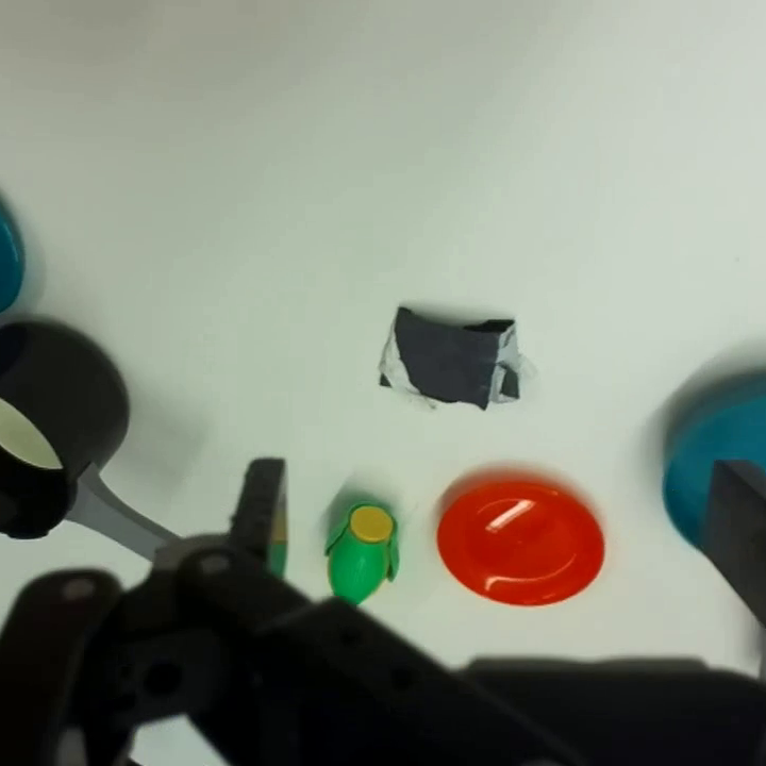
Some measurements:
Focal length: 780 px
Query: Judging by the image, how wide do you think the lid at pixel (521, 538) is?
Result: 9.5 centimetres
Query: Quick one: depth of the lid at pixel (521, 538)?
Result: 46.1 centimetres
